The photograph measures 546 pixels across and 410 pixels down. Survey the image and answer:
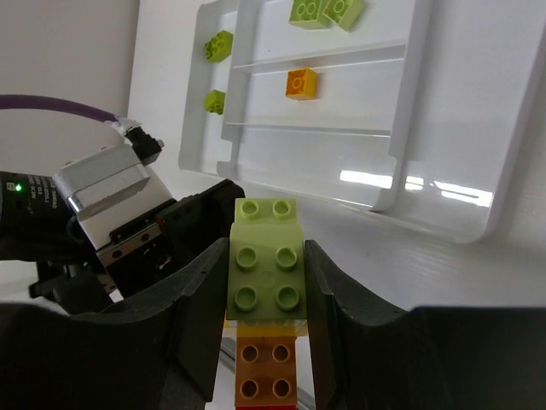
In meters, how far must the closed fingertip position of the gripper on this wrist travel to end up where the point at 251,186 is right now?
0.348

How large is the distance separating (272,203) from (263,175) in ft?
1.012

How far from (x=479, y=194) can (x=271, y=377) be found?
0.240m

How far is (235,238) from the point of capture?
0.148m

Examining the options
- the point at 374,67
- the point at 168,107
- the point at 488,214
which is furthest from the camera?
the point at 168,107

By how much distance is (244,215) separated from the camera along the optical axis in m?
0.165

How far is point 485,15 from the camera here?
29.2 centimetres

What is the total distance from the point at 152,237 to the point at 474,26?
1.068 ft

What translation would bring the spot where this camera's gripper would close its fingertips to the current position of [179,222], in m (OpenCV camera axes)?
(-0.064, -0.005, 0.082)

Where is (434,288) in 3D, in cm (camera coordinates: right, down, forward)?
(14.7, 8.2, 31.8)

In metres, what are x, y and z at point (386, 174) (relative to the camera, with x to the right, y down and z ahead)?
(0.111, -0.029, 0.350)

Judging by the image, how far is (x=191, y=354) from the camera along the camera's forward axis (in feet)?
0.269

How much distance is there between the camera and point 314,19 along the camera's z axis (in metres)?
0.400

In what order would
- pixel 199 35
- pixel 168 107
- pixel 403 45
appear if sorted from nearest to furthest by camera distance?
pixel 403 45 → pixel 199 35 → pixel 168 107

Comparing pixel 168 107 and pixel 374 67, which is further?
pixel 168 107

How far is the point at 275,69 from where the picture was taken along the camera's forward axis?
18.18 inches

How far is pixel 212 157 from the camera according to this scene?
56.1cm

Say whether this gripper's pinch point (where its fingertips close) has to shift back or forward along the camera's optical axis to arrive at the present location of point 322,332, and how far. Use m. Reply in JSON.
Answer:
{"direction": "back", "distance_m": 0.068}

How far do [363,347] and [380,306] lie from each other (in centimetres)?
3.0

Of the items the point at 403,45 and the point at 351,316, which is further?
the point at 403,45

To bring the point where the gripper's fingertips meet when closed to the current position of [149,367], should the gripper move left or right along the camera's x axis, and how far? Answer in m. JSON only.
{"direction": "left", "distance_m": 0.018}

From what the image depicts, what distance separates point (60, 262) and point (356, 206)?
0.928 feet

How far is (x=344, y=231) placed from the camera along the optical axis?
1.271 feet

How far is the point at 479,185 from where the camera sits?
29.2cm

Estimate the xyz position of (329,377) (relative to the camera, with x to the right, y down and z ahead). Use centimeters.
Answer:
(1.1, 3.8, 7.1)

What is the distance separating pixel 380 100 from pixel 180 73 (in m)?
0.436

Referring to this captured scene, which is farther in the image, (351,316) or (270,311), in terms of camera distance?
(270,311)
